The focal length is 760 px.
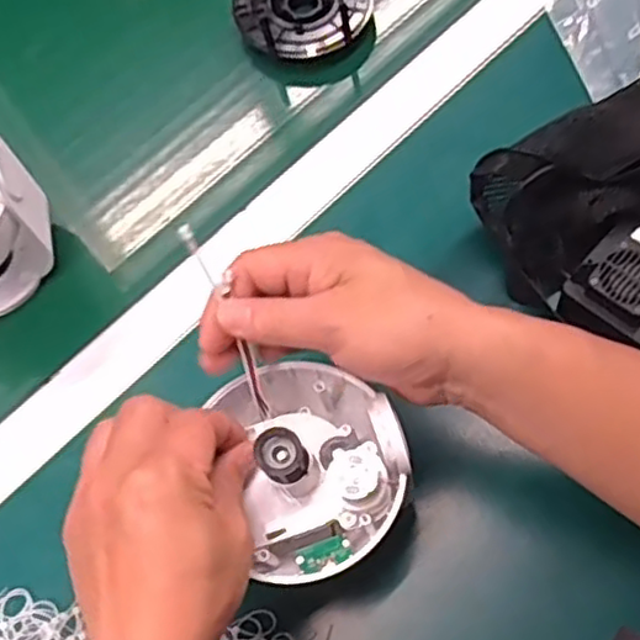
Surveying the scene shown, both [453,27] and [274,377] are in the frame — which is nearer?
[274,377]

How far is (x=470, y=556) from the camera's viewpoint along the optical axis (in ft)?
1.45

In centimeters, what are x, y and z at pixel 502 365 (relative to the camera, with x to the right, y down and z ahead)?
(8.4, 2.1, 34.2)

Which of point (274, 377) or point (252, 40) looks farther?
point (252, 40)

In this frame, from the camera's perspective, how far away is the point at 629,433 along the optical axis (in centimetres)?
33.9

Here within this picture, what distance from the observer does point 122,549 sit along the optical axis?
1.062 ft

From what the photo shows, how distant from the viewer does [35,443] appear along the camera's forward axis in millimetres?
523

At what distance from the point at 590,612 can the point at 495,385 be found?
0.545ft

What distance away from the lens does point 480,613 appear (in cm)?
41.3

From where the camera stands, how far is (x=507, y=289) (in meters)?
0.50

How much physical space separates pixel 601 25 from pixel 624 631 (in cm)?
42.2

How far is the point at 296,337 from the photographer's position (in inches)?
14.47

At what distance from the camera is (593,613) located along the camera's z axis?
402mm

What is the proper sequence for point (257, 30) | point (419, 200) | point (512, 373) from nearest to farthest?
1. point (512, 373)
2. point (419, 200)
3. point (257, 30)

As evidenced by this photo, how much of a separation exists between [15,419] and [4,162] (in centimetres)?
16.0

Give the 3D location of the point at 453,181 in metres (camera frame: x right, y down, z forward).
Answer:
(0.093, -0.090, 0.532)

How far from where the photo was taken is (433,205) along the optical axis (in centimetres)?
52.7

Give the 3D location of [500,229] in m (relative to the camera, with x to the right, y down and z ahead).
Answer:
(0.117, -0.055, 0.492)

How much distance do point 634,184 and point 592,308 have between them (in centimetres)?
8.1

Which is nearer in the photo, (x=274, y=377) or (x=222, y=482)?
(x=222, y=482)

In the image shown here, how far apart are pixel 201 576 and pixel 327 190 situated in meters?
0.32

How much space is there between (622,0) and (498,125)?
0.408 feet

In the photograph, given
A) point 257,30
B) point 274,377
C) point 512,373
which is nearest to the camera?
point 512,373
